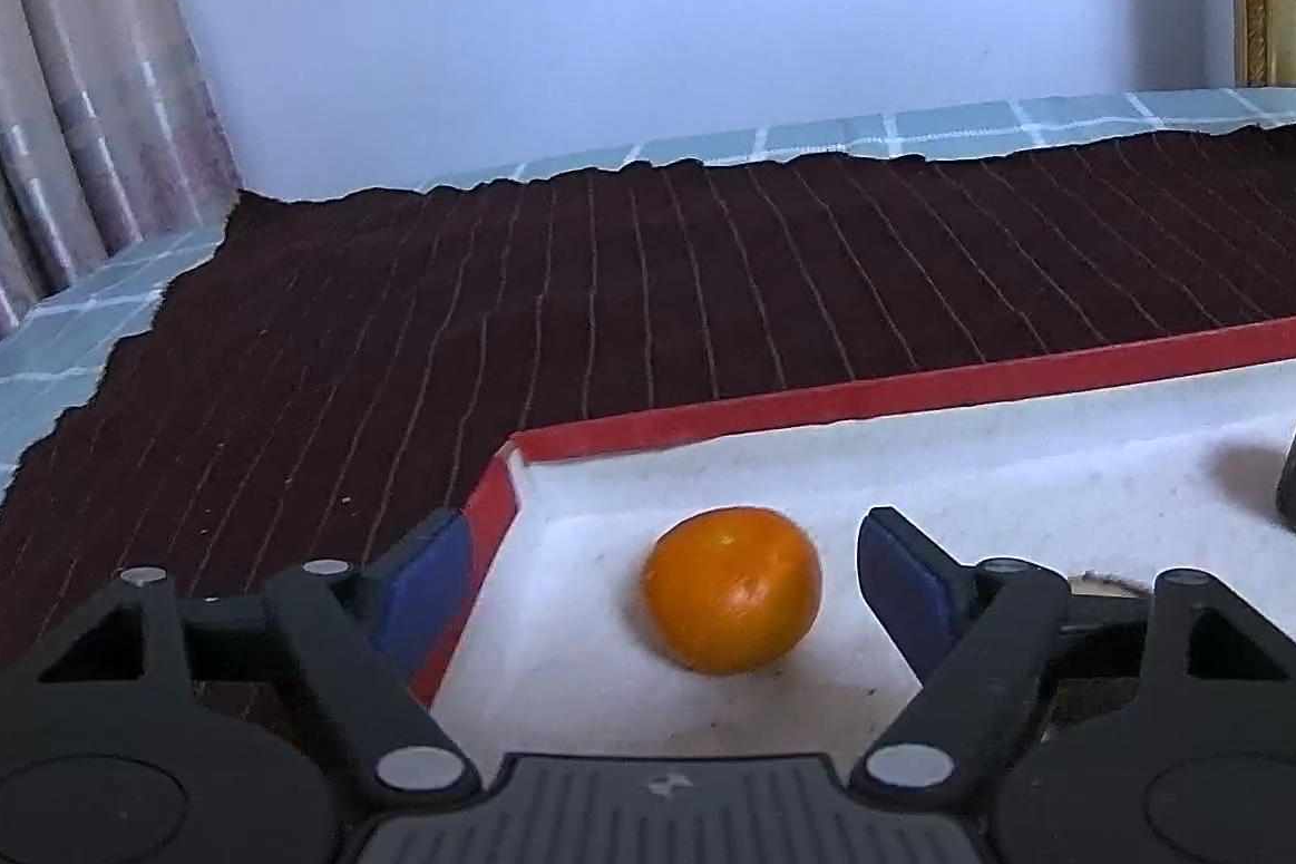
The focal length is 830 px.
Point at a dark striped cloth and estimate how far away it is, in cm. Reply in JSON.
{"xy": [319, 388], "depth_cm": 36.9}
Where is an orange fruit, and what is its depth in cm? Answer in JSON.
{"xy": [733, 580], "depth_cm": 18.6}
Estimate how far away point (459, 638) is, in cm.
19.7
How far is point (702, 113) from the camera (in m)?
0.856
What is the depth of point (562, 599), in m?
0.227
